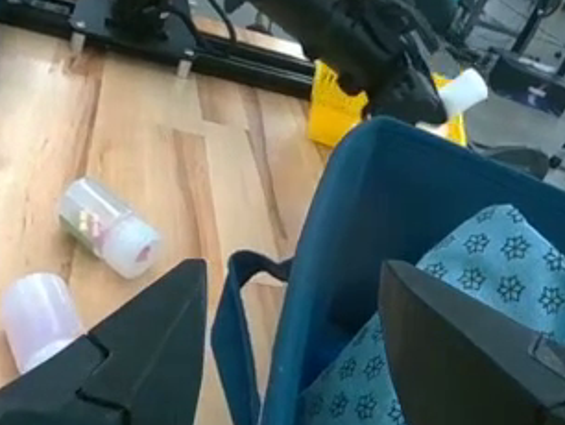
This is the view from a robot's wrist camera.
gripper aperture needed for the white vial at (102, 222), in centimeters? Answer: Somewhere near 3.1 centimeters.
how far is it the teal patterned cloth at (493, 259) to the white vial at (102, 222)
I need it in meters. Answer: Around 0.213 meters.
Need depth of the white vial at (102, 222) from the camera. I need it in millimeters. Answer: Estimated at 344 millimeters.
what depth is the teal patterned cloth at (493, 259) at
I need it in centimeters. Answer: About 22.2 centimeters.
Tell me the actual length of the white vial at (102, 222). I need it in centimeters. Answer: around 6.7 centimeters
